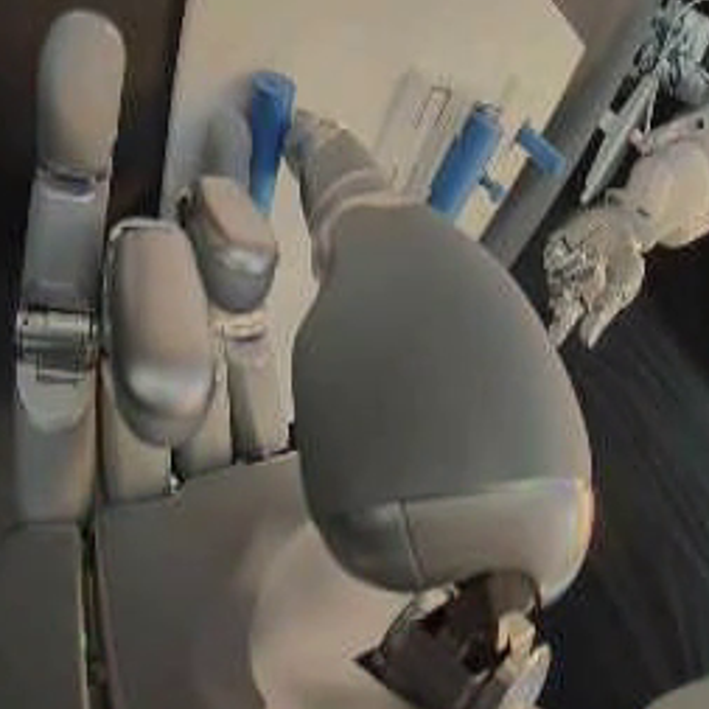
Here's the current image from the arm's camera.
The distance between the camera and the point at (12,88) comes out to 0.056 m.
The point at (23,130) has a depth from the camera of 0.065 m.
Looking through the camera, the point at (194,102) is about 0.095 m away.
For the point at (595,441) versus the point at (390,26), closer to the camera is the point at (390,26).
